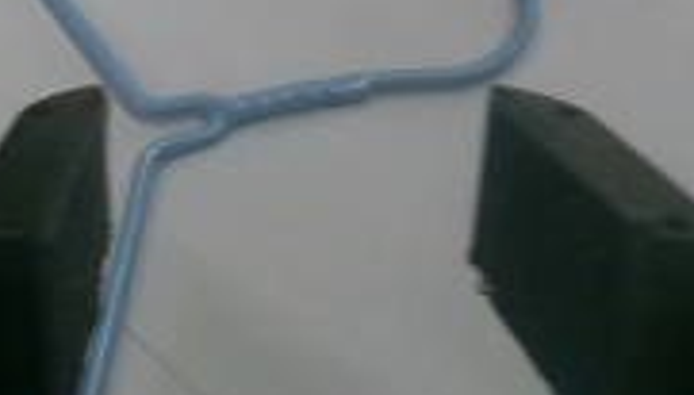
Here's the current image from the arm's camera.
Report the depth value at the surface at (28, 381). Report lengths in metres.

About 0.073 metres from the camera.

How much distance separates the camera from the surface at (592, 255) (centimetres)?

8.4 centimetres from the camera.

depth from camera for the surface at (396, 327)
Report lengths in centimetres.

I'd say 17.6 centimetres.

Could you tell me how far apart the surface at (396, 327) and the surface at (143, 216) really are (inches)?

I'd say 2.3 inches.

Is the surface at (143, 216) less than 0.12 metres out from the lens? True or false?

false

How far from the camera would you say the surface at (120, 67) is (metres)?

About 0.195 metres from the camera.

